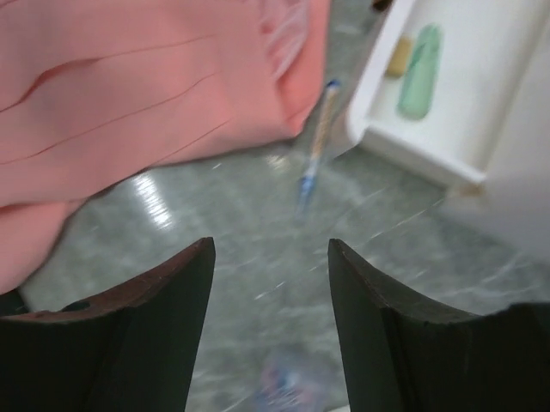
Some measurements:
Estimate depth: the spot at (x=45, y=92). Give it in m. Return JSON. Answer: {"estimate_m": 0.267}
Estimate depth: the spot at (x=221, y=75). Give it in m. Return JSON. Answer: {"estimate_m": 0.264}
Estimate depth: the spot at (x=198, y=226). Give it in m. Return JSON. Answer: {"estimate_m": 0.309}
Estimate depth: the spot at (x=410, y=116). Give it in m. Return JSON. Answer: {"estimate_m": 0.320}
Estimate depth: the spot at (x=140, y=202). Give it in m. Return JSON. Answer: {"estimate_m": 0.306}
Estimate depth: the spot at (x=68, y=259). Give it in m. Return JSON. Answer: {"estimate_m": 0.301}
